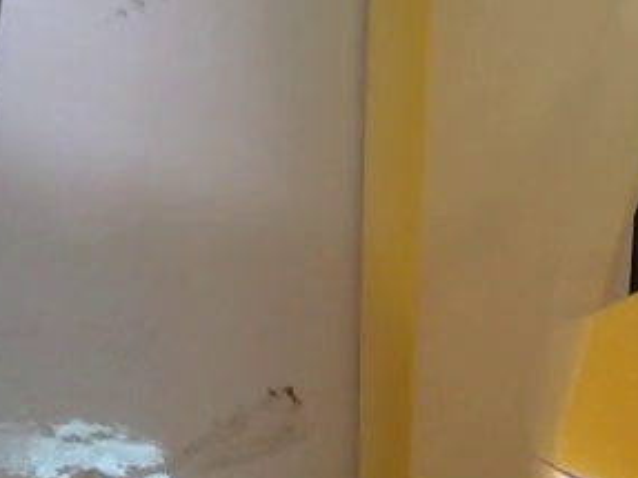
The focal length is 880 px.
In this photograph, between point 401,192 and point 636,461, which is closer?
point 636,461

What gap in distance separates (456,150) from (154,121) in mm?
45

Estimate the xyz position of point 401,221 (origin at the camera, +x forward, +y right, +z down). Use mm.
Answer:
(120, 11, -2)

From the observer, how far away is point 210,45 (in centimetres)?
10.7

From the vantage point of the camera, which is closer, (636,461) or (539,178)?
(636,461)

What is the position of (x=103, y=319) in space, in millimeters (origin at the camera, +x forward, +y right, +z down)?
(96, -22, 9)

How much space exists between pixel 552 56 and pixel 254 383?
6.7 cm

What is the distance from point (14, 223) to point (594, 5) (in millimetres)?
92

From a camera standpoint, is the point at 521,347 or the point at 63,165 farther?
the point at 521,347

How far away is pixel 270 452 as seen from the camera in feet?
0.337

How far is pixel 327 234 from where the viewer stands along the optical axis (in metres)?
0.111

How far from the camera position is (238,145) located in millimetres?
107

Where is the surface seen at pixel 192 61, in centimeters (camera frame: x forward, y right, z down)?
(10.6, -1.4, -2.0)

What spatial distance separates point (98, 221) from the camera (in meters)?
0.097

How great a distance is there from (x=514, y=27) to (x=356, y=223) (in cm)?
4.1

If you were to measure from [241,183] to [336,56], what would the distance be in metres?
0.022

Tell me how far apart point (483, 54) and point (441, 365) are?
0.045 meters

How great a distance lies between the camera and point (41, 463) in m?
0.090

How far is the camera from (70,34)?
0.099 meters

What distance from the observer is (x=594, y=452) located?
0.102m

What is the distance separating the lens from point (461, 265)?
123 mm
